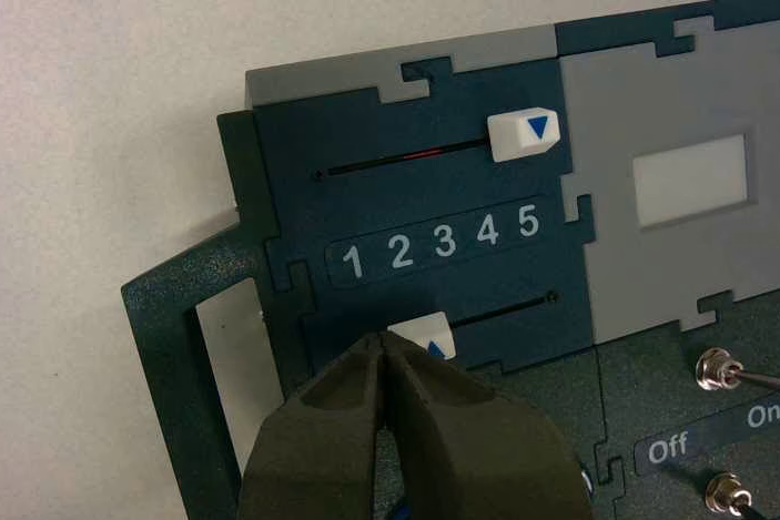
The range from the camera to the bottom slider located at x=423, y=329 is 15 centimeters.
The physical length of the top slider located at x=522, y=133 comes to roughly 2 centimeters.
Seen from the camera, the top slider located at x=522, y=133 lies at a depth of 14 centimeters.
